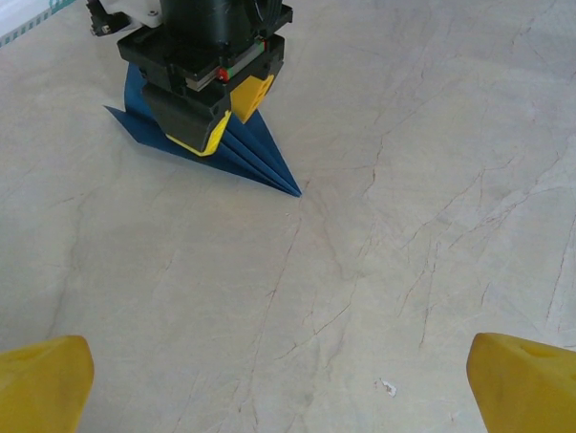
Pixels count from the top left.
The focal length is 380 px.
The surface at <255, 217> and the surface at <53, 370> differ in depth, and the closer of them is the surface at <53, 370>.
The surface at <61, 75> and the paper plane at <258, 162> differ in depth, and the closer of them is the paper plane at <258, 162>.
The segment joining the surface at <105, 224> and the paper plane at <258, 162> has a length of 13.2 cm.
The depth at the surface at <60, 183> is 31.8 cm.
distance from the surface at <111, 242> to the surface at <255, 217> is roughly 11.3 cm
A straight line from the surface at <510, 263> to the surface at <60, 183> would be 36.2 cm long.
